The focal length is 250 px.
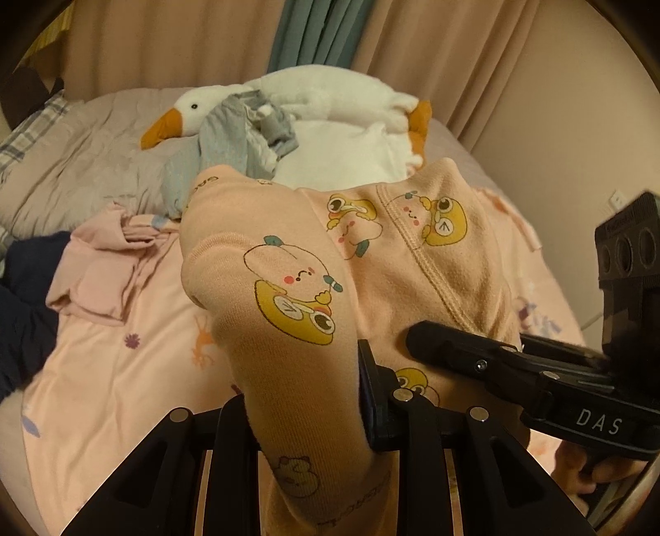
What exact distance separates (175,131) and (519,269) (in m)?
1.017

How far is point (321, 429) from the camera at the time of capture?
0.210 ft

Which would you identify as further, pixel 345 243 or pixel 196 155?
pixel 196 155

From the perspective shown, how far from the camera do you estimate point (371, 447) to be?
0.223ft

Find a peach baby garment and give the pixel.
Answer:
(289, 280)

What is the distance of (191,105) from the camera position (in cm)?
48.6

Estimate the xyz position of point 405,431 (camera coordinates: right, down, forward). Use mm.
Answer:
(24, 48, 64)

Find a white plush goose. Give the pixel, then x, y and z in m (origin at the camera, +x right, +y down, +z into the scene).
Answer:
[330,99], at (0.012, -0.470, 0.545)

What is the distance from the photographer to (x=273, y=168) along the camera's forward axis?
1.383 feet

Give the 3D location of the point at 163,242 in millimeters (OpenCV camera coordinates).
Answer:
(-301, -64, 391)

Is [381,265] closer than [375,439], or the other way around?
[375,439]

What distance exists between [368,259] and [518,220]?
0.744m

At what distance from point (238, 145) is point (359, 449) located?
1.654ft

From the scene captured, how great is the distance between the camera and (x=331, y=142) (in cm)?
42.8

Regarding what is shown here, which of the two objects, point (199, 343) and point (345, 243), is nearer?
point (345, 243)

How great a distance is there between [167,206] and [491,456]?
0.503 m

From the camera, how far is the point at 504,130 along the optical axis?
0.908m

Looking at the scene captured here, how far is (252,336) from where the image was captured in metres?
0.073

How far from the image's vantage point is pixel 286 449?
0.060 metres
